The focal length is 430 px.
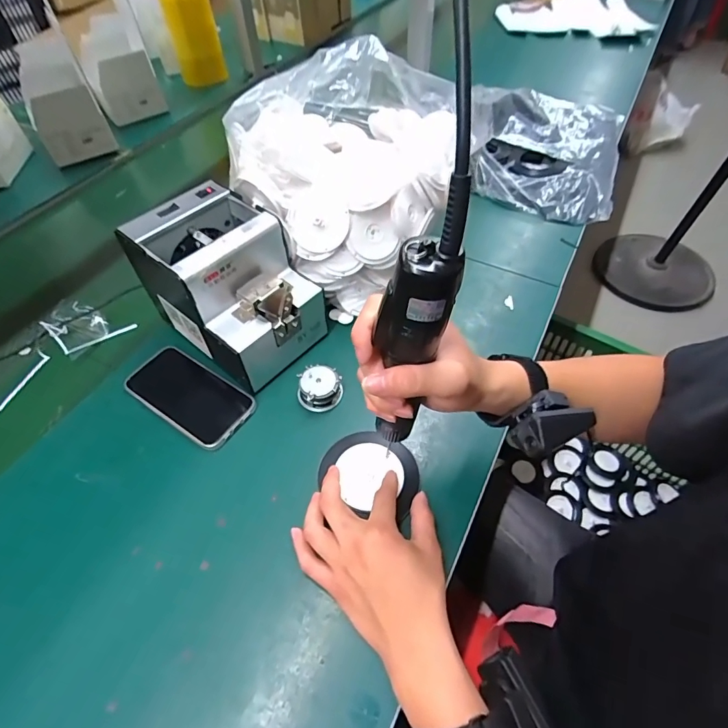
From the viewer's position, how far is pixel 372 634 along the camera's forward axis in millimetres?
335

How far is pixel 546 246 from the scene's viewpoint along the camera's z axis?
2.123ft

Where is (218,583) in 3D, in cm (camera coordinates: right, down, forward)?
(-12.8, 19.2, 38.0)

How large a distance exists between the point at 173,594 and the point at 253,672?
9.4 cm

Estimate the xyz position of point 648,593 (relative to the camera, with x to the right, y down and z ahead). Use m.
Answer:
(0.187, 0.151, 0.285)

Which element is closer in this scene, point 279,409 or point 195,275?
point 195,275

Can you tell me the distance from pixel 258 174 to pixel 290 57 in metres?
0.934

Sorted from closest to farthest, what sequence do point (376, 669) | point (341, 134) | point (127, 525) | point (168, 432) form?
point (376, 669) < point (127, 525) < point (168, 432) < point (341, 134)

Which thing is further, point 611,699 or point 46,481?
point 46,481

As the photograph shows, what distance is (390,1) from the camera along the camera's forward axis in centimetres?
162.1

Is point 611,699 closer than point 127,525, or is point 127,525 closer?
point 611,699

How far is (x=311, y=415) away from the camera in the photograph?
0.485m

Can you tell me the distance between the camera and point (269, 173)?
0.457 meters

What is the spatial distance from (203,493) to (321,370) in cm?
17.4

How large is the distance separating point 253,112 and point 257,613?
1.560 feet

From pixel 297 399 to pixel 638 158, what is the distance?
2.666 meters

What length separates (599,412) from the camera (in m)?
0.400

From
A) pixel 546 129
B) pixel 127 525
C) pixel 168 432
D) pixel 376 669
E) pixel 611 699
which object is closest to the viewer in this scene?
pixel 611 699

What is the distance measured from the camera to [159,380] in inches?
19.68

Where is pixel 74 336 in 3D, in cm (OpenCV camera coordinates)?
(-38.2, -3.6, 57.2)

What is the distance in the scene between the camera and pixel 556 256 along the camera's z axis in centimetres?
63.5

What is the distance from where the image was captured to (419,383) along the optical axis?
28.1 cm

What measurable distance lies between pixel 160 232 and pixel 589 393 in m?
0.455
